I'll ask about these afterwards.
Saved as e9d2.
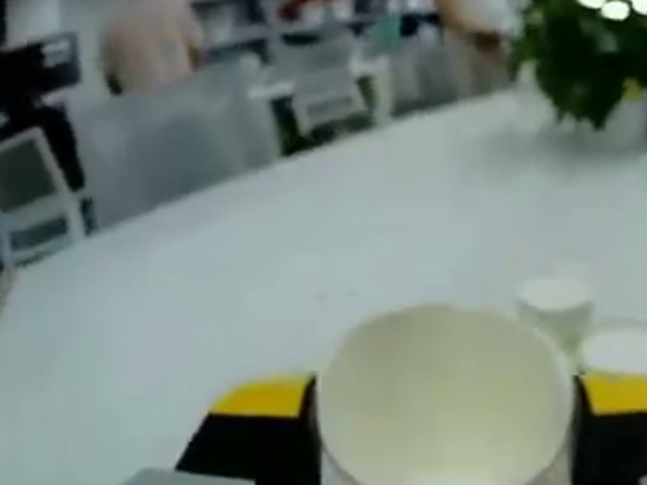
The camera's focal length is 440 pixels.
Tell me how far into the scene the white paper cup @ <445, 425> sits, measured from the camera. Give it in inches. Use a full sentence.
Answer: The white paper cup @ <445, 425> appears at a camera distance of 4.2 inches.
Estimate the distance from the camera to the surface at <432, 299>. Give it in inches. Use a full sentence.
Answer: The estimated depth of the surface at <432, 299> from the camera is 17.0 inches.
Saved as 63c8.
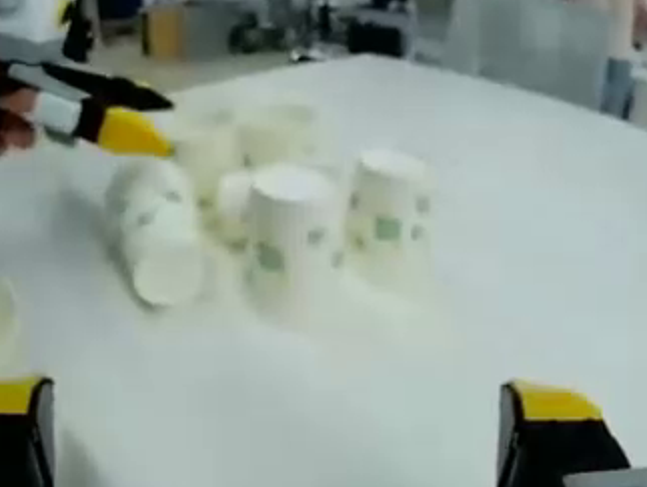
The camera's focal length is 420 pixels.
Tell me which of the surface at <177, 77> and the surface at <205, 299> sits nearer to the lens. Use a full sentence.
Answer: In the depth comparison of the surface at <177, 77> and the surface at <205, 299>, the closer one is the surface at <205, 299>.
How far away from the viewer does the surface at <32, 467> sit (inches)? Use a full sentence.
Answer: The camera sees the surface at <32, 467> at a depth of 2.6 inches.
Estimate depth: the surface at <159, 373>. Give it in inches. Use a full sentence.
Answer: The camera depth at the surface at <159, 373> is 8.6 inches.
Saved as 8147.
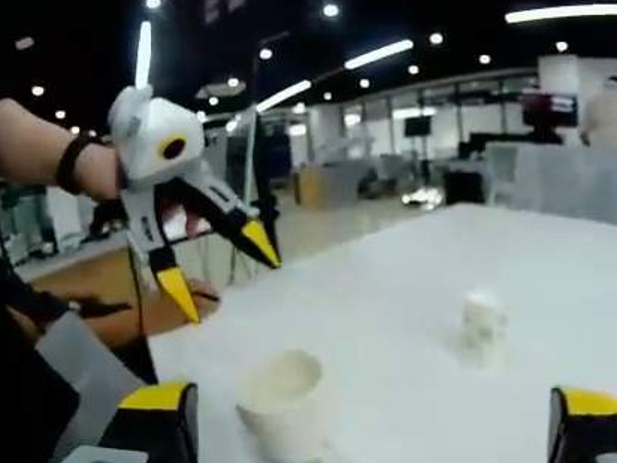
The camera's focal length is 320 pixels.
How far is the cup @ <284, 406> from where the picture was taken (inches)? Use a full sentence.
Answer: The camera sees the cup @ <284, 406> at a depth of 7.3 inches.
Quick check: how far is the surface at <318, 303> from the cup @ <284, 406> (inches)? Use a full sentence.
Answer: The surface at <318, 303> and the cup @ <284, 406> sit about 14.9 inches from each other.
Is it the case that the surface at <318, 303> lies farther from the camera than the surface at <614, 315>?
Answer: Yes
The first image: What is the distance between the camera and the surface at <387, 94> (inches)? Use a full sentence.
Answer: Along the camera's viewing axis, the surface at <387, 94> is 107.8 inches out.
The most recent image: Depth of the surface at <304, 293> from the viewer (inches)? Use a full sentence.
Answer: The surface at <304, 293> has a depth from the camera of 24.3 inches.
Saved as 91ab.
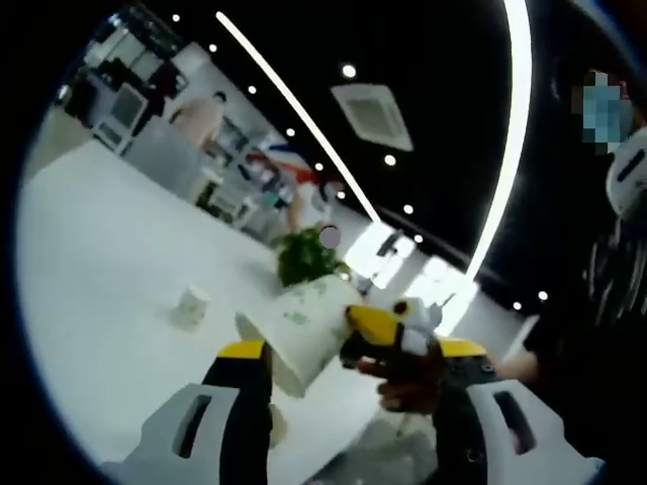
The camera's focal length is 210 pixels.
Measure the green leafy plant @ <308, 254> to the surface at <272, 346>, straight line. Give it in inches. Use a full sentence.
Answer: The distance of the green leafy plant @ <308, 254> from the surface at <272, 346> is about 27.6 inches.
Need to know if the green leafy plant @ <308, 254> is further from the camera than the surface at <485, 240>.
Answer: No
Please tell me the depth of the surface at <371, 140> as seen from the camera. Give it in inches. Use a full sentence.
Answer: The distance from the camera to the surface at <371, 140> comes out to 100.5 inches.
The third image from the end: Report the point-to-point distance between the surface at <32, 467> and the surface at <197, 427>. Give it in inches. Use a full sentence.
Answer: The Euclidean distance from the surface at <32, 467> to the surface at <197, 427> measures 5.3 inches.
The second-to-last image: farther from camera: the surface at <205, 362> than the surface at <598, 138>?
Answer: No
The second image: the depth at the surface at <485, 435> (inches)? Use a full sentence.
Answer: From the look of it, the surface at <485, 435> is 7.8 inches from the camera.
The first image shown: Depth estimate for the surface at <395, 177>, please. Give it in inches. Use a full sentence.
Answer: From the look of it, the surface at <395, 177> is 30.7 inches from the camera.
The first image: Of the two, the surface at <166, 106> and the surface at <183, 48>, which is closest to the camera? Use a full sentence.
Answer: The surface at <166, 106> and the surface at <183, 48> differ in depth, and the closer of them is the surface at <166, 106>.
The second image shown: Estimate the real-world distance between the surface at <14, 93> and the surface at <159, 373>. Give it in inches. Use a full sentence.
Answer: The estimated distance from the surface at <159, 373> to the surface at <14, 93> is 8.0 inches.
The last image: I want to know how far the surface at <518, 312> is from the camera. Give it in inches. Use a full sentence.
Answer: The camera depth at the surface at <518, 312> is 150.9 inches.
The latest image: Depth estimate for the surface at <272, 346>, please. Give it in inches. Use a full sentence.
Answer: The depth of the surface at <272, 346> is 4.2 inches.
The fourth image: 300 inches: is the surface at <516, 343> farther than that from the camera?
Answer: No
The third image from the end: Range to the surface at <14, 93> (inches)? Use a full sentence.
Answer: The surface at <14, 93> appears at a camera distance of 8.4 inches.
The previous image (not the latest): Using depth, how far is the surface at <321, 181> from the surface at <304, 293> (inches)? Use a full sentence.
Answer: The surface at <321, 181> and the surface at <304, 293> sit about 192.1 inches from each other.
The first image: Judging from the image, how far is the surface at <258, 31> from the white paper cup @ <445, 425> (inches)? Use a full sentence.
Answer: The actual distance between the surface at <258, 31> and the white paper cup @ <445, 425> is close to 198.3 inches.
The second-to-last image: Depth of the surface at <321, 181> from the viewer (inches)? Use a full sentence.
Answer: From the lens, the surface at <321, 181> is about 212.3 inches away.
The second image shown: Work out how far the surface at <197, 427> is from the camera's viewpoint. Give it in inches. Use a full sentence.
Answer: Along the camera's viewing axis, the surface at <197, 427> is 7.6 inches out.
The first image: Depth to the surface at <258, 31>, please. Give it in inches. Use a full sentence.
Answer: The surface at <258, 31> sits 177.0 inches from the camera.
